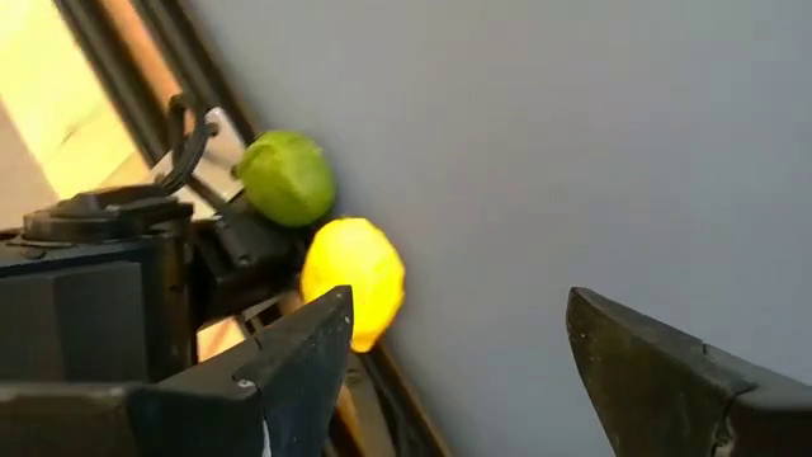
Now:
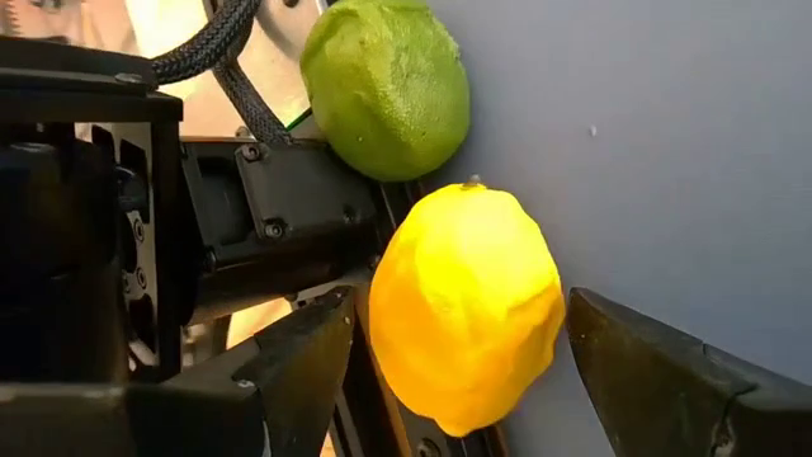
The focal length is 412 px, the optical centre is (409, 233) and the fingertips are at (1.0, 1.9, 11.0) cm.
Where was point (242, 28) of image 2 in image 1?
[198, 156]
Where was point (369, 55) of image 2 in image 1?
[280, 165]
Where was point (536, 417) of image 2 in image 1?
[415, 331]
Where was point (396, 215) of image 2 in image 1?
[302, 245]
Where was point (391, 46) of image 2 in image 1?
[291, 159]
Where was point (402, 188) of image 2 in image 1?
[301, 231]
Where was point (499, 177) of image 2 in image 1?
[357, 214]
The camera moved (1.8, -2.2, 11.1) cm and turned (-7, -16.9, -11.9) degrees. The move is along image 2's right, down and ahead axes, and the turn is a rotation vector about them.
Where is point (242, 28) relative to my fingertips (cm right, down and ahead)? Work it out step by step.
Same point in image 1: (198, 156)
Lens distortion: small
With the camera's turn undone = (198, 156) rotated by (7, 16.9, 11.9) degrees = (353, 84)
Parallax in x = 353 − 242 = 111 px
Pixels from centre = 353 − 409 = -56 px
Depth = (focal length × move right − pixels from centre × move ahead) ÷ parallax = (412 × 1.8 − (-56) × 11.1) ÷ 111 = (741.6 − (-621.6)) ÷ 111 = 1363.2 ÷ 111 = 12.3 cm
Right of the camera = (x − centre x) × depth ÷ focal length = (242 − 409) × 12.3 ÷ 412 = -5.0 cm
Down from the camera = (y − centre y) × depth ÷ focal length = (28 − 233) × 12.3 ÷ 412 = -6.1 cm
From the fingertips = (right, down, depth) − fingertips = (-5.0, -6.1, 12.3) − (1.0, 1.9, 11.0) = (-6.0, -8.0, 1.3) cm
Between the fingers? no
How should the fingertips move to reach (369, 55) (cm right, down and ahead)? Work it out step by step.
Same point in image 1: (280, 165)
Lens distortion: small
With the camera's turn undone = (280, 165) rotated by (7, 16.9, 11.9) degrees = (424, 103)
Parallax in x = 424 − 369 = 55 px
Pixels from centre = 424 − 409 = 15 px
Depth = (focal length × move right − pixels from centre × move ahead) ÷ parallax = (412 × 1.8 − 15 × 11.1) ÷ 55 = (741.6 − 166.5) ÷ 55 = 575.1 ÷ 55 = 10.5 cm
Right of the camera = (x − centre x) × depth ÷ focal length = (369 − 409) × 10.5 ÷ 412 = -1.0 cm
Down from the camera = (y − centre y) × depth ÷ focal length = (55 − 233) × 10.5 ÷ 412 = -4.5 cm
From the fingertips = (right, down, depth) − fingertips = (-1.0, -4.5, 10.5) − (1.0, 1.9, 11.0) = (-2.0, -6.4, -0.5) cm
Between the fingers? no
